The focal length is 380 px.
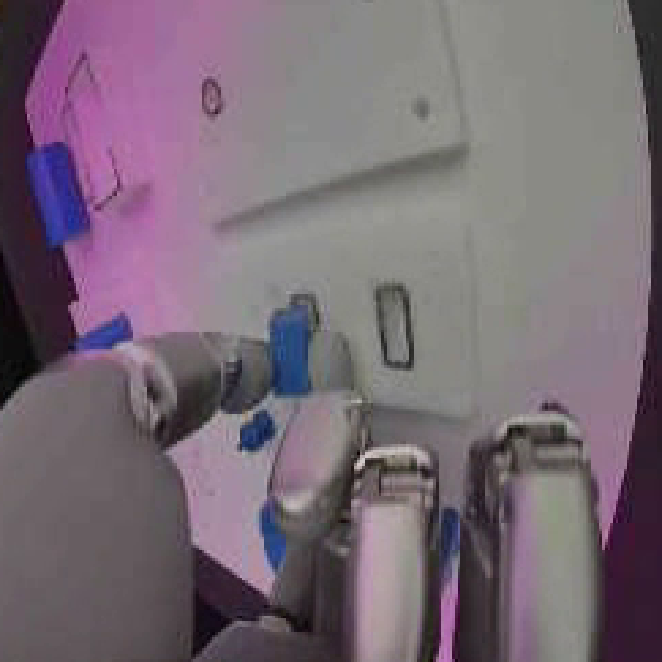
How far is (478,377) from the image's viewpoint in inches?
4.66

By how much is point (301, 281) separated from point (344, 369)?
3.2 centimetres

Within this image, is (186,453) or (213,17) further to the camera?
(186,453)

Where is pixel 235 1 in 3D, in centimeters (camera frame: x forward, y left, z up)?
(11.5, 2.9, 9.8)

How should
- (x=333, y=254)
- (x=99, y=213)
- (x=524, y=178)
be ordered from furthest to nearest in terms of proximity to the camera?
(x=99, y=213), (x=333, y=254), (x=524, y=178)

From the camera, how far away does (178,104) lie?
14.6cm

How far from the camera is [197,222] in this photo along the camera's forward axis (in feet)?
0.55

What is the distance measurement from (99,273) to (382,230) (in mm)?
226

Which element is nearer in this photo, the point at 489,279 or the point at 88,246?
the point at 489,279

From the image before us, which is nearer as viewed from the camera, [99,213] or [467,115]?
[467,115]

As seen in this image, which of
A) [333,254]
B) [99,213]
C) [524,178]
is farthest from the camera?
[99,213]

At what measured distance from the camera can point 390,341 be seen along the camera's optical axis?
0.13 m

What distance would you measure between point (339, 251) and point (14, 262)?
0.55m

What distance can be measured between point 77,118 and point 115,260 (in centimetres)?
8.1

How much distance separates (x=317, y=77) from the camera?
11.1 cm

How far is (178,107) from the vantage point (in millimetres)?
147

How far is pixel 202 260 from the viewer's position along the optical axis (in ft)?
0.57

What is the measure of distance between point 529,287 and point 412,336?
39 millimetres

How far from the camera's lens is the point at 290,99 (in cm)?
11.9

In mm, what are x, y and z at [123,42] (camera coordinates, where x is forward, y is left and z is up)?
(152, 97, 125)

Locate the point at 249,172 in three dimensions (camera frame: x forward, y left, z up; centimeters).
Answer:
(13.7, 3.0, 5.0)

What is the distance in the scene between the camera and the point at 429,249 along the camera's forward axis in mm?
113

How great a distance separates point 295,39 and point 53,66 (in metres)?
0.22
